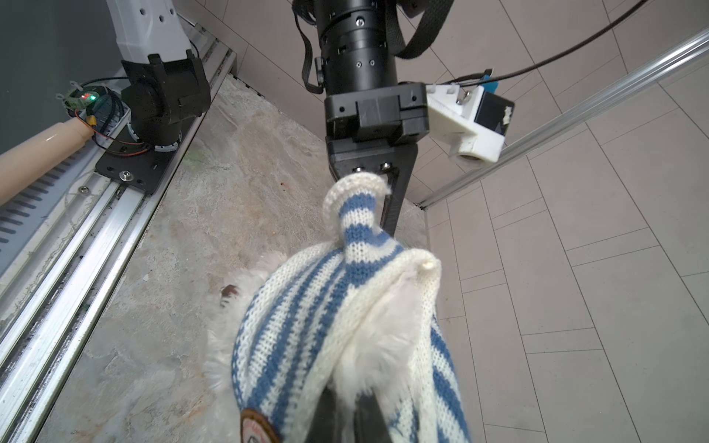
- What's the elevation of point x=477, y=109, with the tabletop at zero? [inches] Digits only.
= 15.3
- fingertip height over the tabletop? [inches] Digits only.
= 13.4
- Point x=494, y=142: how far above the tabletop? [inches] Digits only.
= 15.3
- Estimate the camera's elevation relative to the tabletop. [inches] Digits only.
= 16.7
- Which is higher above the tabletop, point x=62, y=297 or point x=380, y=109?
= point x=380, y=109
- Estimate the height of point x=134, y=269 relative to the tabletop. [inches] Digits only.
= 0.0
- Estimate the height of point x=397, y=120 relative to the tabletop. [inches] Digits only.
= 14.2
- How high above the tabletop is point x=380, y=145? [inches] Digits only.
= 13.3
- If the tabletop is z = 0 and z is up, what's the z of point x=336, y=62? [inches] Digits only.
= 13.3
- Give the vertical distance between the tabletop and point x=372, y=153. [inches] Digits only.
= 13.0
